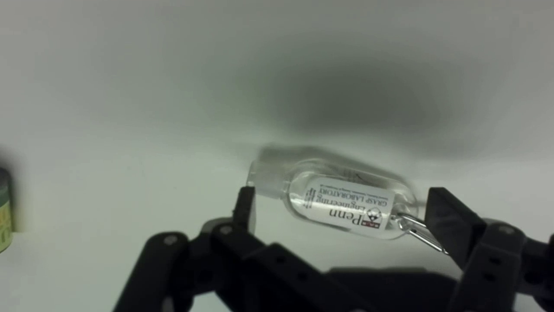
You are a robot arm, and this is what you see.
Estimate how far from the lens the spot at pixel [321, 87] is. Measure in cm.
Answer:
17.8 centimetres
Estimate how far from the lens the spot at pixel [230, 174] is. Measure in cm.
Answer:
21.1 centimetres
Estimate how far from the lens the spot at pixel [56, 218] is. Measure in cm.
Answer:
26.0 centimetres
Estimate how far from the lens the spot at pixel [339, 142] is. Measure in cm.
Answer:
18.8 centimetres
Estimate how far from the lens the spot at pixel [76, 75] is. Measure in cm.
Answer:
20.8 centimetres
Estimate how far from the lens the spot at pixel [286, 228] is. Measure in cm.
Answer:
21.9 centimetres
